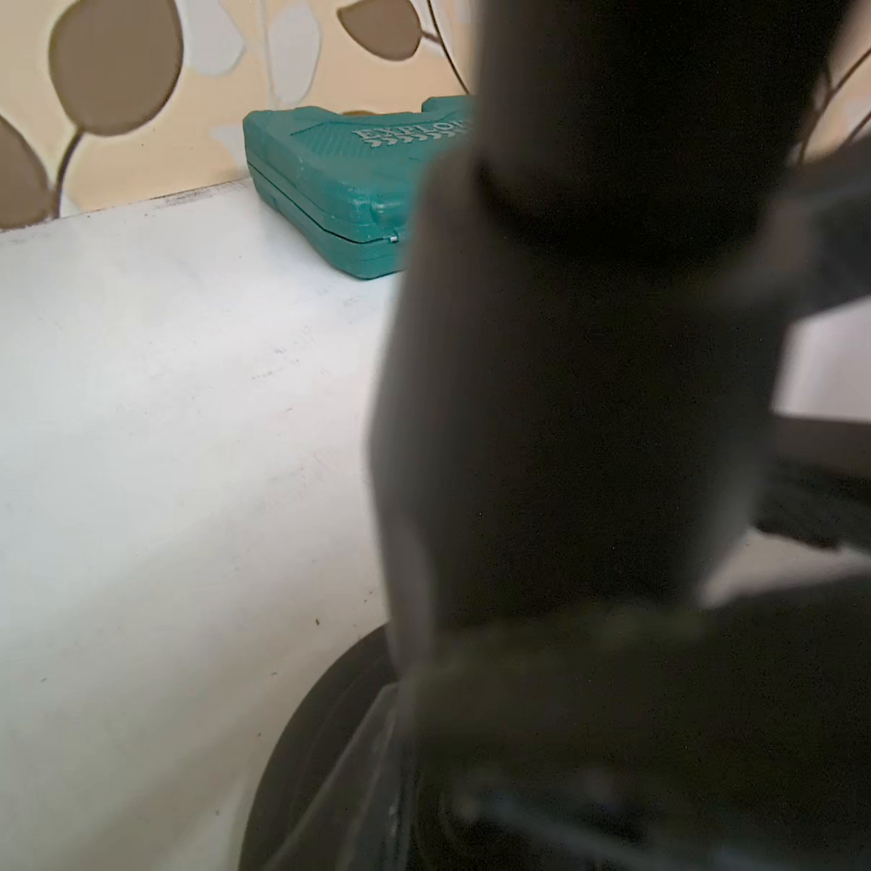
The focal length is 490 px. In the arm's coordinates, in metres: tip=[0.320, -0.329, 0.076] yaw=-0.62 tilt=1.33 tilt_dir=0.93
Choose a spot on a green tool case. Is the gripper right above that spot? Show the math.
Green tool case: at (335, 168)
Going straight down, the gripper lands at: (474, 809)
Error right in the image ≈ -0.108 m
Error up in the image ≈ 0.309 m
Image right, in the arm's axes = (cos(yaw), sin(yaw)) = (cos(-0.62), sin(-0.62)) = (0.814, -0.581)
Image up, in the arm's axes = (-sin(yaw), cos(yaw)) = (0.581, 0.814)
Move = error right × image right + error up × image up = -0.108 × (0.814, -0.581) + 0.309 × (0.581, 0.814) = (0.092, 0.314) m
Target = tip + move = (0.320, -0.329) + (0.092, 0.314) = (0.412, -0.015) m
Distance to move = √(0.092² + 0.314²) = 0.327 m
Lined up (within 0.02 m)? 0.327 ≥ 0.02, so no
